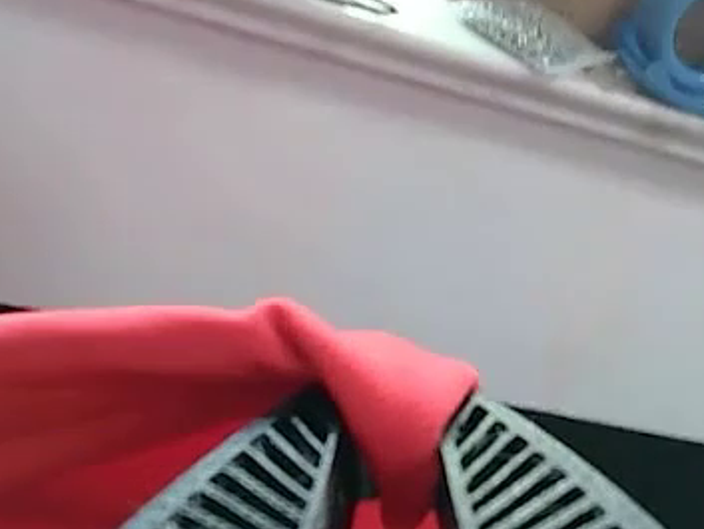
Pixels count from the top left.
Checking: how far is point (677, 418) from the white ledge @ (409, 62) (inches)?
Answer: 13.8 inches
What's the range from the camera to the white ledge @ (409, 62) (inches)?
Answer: 20.1 inches
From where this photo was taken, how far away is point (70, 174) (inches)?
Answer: 21.7 inches
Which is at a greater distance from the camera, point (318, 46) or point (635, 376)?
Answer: Point (635, 376)
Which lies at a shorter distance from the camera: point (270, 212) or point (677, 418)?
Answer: Point (270, 212)
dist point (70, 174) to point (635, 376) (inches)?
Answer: 16.0 inches
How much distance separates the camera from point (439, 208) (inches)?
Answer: 22.4 inches
